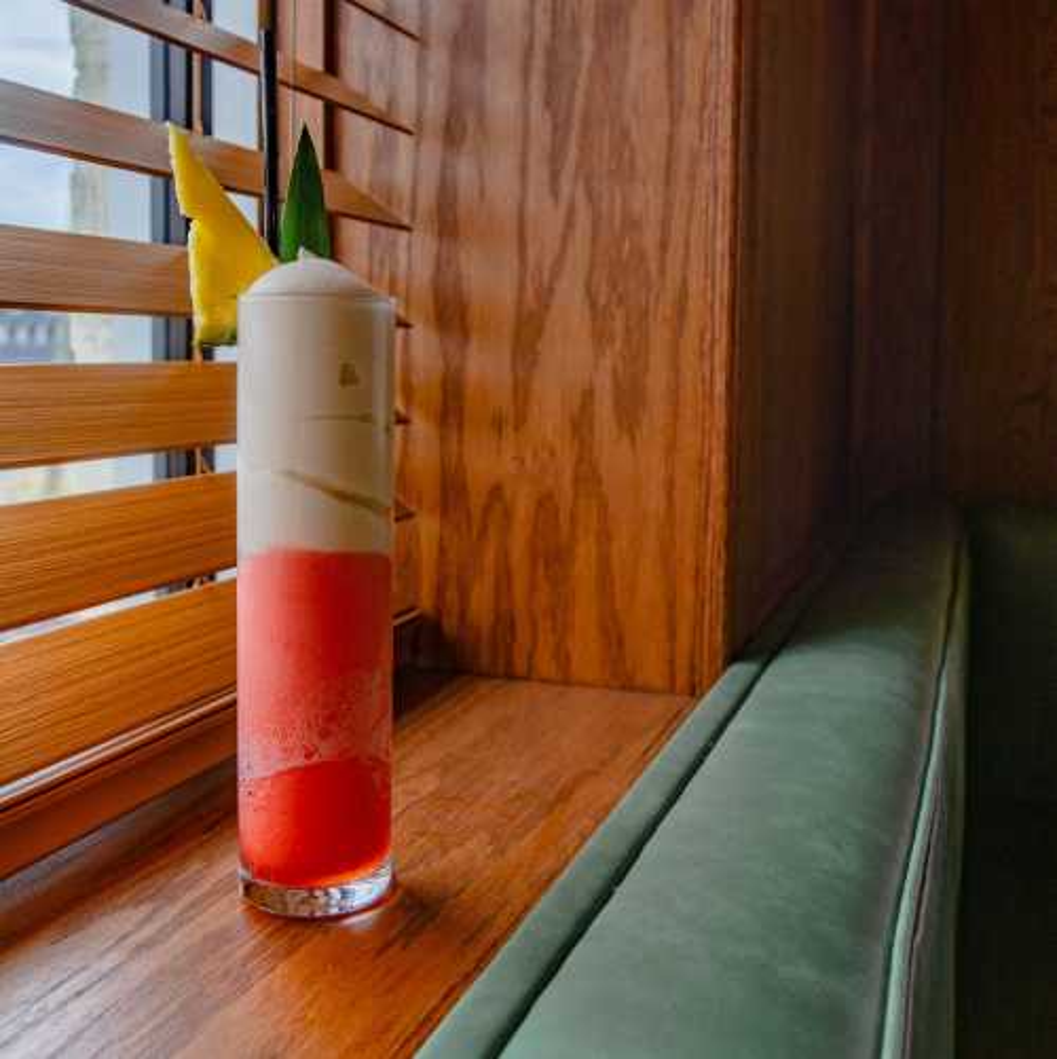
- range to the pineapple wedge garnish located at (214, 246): 55.8 cm
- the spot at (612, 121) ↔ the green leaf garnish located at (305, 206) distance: 30.4 cm
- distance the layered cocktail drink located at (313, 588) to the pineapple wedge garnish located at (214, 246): 9.8 cm
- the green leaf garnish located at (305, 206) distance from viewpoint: 56.7 cm
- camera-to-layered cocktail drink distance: 54.1 cm
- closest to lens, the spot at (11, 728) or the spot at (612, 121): the spot at (11, 728)
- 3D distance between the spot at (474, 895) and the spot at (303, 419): 15.5 cm
